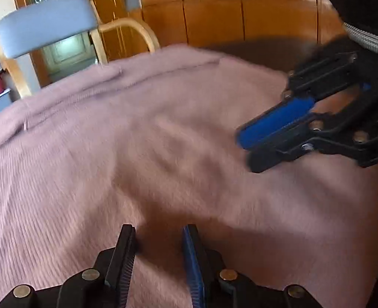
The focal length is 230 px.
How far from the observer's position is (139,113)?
0.262 m

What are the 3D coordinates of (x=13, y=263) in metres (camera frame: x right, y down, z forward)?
(-0.122, 0.077, 0.113)

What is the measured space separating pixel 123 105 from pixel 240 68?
21.0cm

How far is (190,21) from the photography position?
1237 mm

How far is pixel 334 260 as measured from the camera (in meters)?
0.110

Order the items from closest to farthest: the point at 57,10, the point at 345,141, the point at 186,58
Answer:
1. the point at 345,141
2. the point at 186,58
3. the point at 57,10

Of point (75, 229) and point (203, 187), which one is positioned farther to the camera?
point (203, 187)

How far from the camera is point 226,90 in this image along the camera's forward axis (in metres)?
0.297

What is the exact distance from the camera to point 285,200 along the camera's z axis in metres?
0.149

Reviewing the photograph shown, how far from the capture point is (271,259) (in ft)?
0.387

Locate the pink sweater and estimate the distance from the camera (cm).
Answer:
[96, 170], 18.5 cm

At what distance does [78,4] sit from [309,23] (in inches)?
42.37

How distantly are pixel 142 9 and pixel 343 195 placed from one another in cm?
171.5

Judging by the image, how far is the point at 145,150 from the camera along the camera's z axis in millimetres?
202

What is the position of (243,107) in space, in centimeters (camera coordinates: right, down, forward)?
(6.4, -5.5, 25.8)

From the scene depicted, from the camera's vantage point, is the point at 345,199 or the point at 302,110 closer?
the point at 302,110

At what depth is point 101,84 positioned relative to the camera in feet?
1.130

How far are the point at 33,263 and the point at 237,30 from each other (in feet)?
4.200
